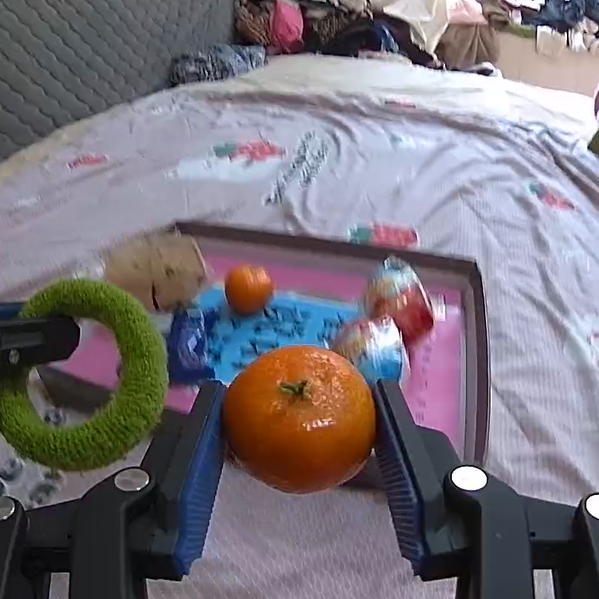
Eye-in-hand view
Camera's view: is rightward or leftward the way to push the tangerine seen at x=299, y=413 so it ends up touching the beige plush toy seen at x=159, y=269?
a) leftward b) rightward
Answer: a)
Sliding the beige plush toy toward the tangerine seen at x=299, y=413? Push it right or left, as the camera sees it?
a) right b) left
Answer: a)
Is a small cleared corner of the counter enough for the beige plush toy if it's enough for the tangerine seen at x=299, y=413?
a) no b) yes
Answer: a)
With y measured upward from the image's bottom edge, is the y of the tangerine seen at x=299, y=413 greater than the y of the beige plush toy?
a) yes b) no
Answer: b)
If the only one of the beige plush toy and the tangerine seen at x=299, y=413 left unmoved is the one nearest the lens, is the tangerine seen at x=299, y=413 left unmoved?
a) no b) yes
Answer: b)
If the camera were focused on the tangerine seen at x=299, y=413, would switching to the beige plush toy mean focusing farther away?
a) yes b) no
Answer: a)
